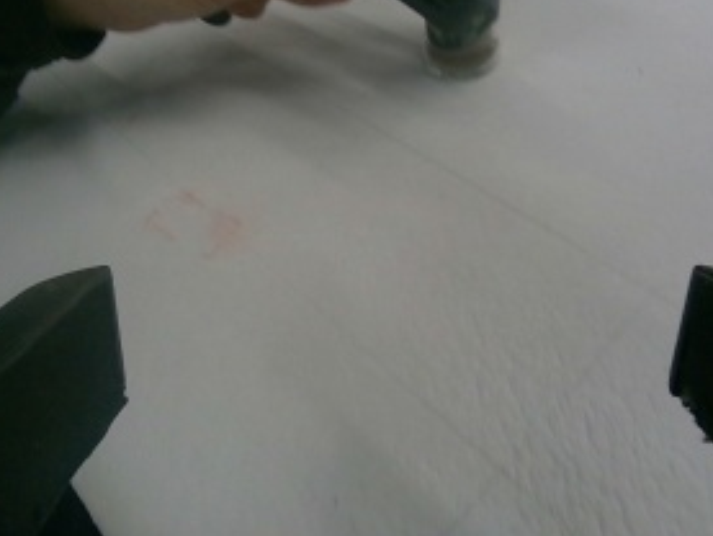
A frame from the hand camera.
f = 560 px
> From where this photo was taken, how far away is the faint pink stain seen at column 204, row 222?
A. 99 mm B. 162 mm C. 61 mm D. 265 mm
D
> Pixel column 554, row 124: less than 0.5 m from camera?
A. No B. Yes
B
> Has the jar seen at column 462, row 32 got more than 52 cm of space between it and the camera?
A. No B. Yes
A
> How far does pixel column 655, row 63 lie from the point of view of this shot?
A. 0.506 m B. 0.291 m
B
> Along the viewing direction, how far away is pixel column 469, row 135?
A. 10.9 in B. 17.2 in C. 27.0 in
A
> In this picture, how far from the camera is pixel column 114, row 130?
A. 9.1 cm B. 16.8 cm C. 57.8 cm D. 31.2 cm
D
